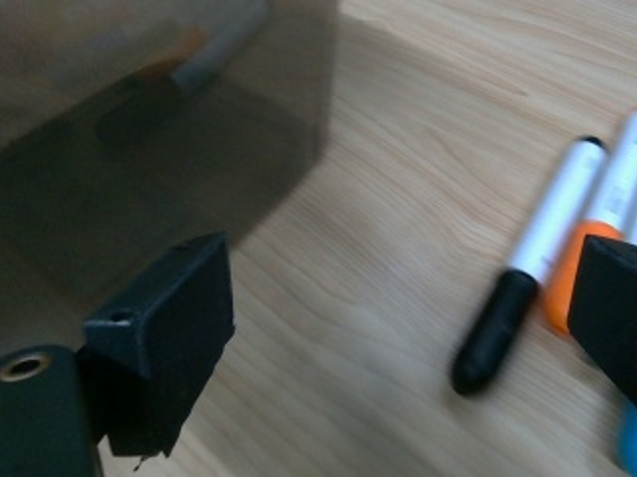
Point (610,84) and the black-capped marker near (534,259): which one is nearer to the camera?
The black-capped marker near (534,259), by the look of it.

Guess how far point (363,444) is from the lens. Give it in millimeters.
Its depth is about 134 millimeters.

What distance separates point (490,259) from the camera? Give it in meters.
Around 0.167 meters.

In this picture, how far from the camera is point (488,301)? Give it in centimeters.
About 14.4 centimeters from the camera.

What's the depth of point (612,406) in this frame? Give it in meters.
0.134 meters.

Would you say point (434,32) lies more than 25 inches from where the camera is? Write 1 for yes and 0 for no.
0

